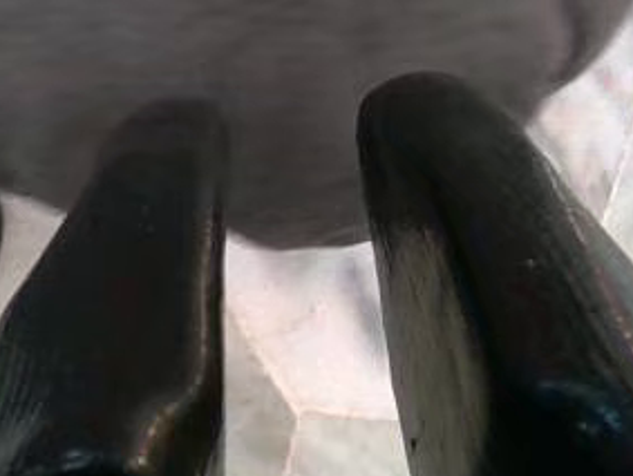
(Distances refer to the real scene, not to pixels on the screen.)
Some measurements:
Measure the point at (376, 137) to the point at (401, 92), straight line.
0.2 inches
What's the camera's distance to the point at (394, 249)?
3.3 inches
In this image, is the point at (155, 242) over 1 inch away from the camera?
Yes
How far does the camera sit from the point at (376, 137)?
3.3 inches
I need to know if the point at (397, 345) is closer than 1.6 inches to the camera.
No
